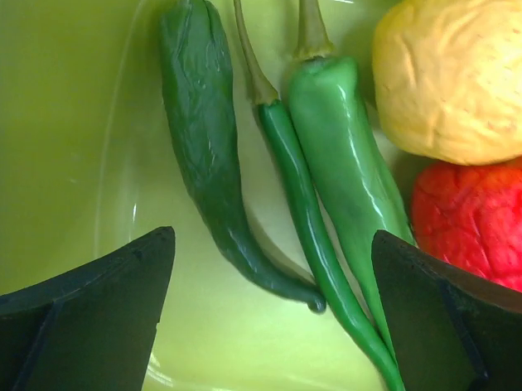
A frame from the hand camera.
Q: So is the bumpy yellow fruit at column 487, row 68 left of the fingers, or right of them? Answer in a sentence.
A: To center on the bumpy yellow fruit at column 487, row 68, the arm must translate right.
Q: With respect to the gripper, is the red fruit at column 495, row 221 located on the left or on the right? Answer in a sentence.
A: The red fruit at column 495, row 221 is positioned to the gripper's right.
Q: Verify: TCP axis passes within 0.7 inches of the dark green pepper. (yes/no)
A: no
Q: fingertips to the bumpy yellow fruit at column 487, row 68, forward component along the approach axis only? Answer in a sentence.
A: Counting only the direction the gripper points, the bumpy yellow fruit at column 487, row 68 is ahead of the jaw tips by 0.8 inches.
